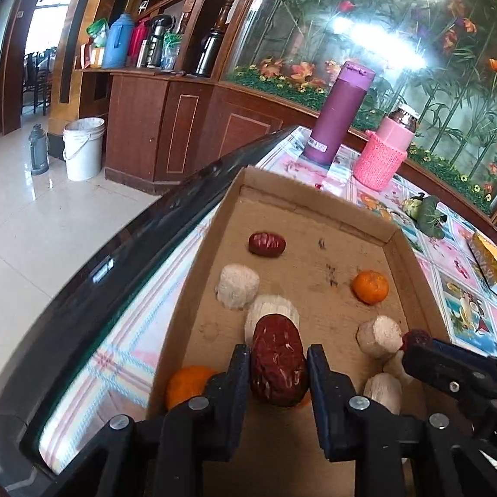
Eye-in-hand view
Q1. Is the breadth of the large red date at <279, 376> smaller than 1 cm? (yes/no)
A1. no

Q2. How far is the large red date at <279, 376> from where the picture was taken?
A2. approx. 9.9 cm

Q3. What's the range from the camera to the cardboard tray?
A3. approx. 11.1 cm

